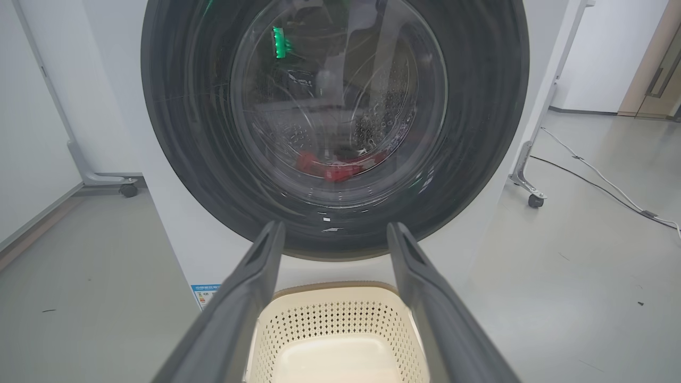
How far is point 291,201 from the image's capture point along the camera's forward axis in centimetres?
39.4

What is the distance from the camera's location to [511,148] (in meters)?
0.392

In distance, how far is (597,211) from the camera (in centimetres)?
98.2

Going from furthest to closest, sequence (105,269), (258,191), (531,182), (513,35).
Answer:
(531,182)
(105,269)
(258,191)
(513,35)

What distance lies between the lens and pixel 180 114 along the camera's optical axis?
0.294 metres

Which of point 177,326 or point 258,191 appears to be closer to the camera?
point 258,191

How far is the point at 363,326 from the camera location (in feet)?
1.667

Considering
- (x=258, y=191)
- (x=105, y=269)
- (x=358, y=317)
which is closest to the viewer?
(x=258, y=191)

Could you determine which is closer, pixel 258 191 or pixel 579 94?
pixel 258 191

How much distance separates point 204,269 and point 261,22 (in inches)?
15.65

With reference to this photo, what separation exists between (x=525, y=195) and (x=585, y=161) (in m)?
0.704

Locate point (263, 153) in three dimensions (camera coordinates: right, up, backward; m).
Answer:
(-0.113, 0.050, -0.387)

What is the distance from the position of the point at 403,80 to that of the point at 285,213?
10.01 inches

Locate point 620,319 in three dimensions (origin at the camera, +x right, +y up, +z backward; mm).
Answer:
(662, -313, -576)

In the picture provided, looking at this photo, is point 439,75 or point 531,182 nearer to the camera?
point 439,75

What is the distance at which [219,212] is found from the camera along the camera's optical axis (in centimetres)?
36.7

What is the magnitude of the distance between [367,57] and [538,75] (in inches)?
9.00

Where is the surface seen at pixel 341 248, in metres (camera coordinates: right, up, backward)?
(0.003, -0.097, -0.412)

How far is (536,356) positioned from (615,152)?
179.4 centimetres

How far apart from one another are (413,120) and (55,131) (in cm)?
109.9

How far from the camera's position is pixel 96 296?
0.589 metres

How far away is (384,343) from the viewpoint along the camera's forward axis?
497 millimetres

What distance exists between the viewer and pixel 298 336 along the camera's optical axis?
19.51 inches
